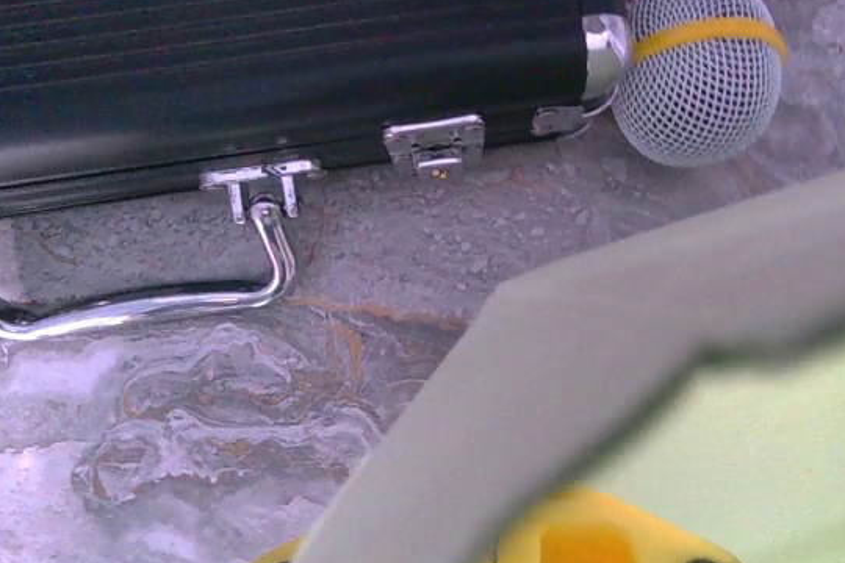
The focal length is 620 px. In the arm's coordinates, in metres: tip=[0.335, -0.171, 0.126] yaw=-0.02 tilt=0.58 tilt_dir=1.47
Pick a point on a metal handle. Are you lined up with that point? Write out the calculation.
Metal handle: at (194, 299)
Going straight down, the gripper lands at: (471, 420)
Offset right in the picture ≈ -0.087 m
Offset up in the picture ≈ 0.038 m
Picture right, in the arm's axes = (cos(yaw), sin(yaw)) = (cos(-0.02), sin(-0.02)) = (1.000, -0.020)
Picture up, in the arm's axes = (-sin(yaw), cos(yaw)) = (0.020, 1.000)
Move = offset right × picture right + offset up × picture up = -0.087 × (1.000, -0.020) + 0.038 × (0.020, 1.000) = (-0.086, 0.040) m
New position = tip + move = (0.335, -0.171) + (-0.086, 0.040) = (0.249, -0.131) m
Distance to move = √((-0.086)² + 0.040²) = 0.095 m
Lined up (within 0.02 m)? 0.095 ≥ 0.02, so no
